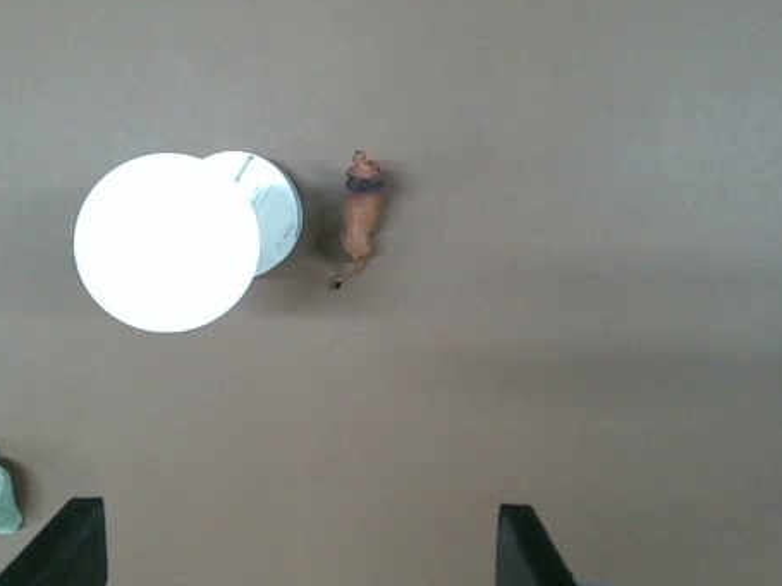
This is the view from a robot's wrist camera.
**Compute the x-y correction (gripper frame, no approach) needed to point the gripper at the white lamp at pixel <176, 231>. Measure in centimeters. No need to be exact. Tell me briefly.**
You'd move 10 centimetres left and 8 centimetres up.

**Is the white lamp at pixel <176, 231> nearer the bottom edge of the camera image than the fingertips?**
No.

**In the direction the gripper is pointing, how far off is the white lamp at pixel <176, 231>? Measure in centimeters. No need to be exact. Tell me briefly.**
27 centimetres forward.

